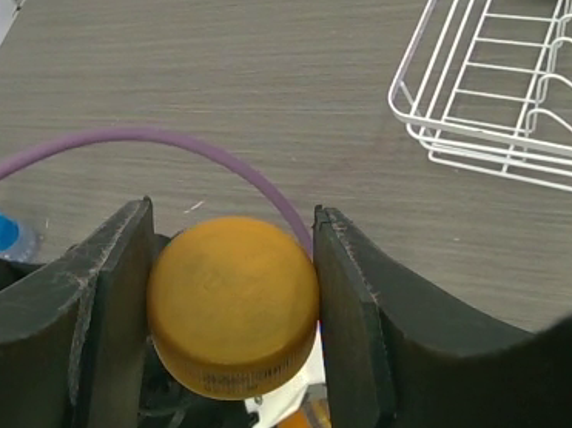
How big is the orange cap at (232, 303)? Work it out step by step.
Actual size ≈ 3.9 cm
Endpoints: (232, 216), (232, 399)
Size in the image = 399 - 216 = 183 px
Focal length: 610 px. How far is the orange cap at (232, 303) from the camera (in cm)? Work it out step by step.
Depth = focal length × actual size / size in the image = 610 × 3.9 / 183 = 13.0 cm
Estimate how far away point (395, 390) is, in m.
0.073
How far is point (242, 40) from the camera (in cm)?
71.0
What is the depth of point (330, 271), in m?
0.120
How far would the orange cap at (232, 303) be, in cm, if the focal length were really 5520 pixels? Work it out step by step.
Depth = focal length × actual size / size in the image = 5520 × 3.9 / 183 = 117.6 cm
